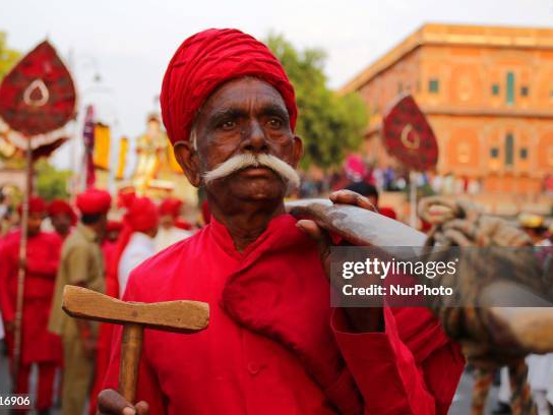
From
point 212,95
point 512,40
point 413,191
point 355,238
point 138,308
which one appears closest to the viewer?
point 355,238

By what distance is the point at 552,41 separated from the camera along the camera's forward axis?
2080 inches

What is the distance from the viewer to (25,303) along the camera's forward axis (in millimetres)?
7463

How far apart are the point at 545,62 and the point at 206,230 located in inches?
2158

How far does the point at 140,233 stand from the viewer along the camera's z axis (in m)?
5.81

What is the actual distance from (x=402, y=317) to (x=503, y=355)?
0.88 meters

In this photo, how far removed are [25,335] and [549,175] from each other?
48.2 m

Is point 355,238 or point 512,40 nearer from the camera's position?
point 355,238

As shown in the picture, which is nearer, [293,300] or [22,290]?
[293,300]

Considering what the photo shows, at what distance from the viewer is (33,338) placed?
23.9 ft

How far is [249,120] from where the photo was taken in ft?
6.73

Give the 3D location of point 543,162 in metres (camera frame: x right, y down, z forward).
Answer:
(17.95, -3.04, 53.23)

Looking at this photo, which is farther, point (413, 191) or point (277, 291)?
point (413, 191)

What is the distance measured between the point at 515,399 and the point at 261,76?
1.27 metres

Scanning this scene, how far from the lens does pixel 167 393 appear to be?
1.97 metres

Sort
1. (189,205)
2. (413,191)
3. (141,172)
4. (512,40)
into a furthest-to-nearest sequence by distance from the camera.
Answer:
1. (512,40)
2. (189,205)
3. (141,172)
4. (413,191)

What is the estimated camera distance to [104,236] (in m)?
6.80

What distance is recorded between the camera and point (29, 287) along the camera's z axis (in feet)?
24.6

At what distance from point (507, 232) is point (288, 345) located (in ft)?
3.02

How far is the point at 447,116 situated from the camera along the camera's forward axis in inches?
2071

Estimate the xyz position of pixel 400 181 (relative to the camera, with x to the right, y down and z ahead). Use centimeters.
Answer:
(631, -132, 4039)

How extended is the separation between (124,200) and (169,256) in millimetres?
5062

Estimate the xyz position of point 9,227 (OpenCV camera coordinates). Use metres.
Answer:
(-4.32, 0.32, 12.80)
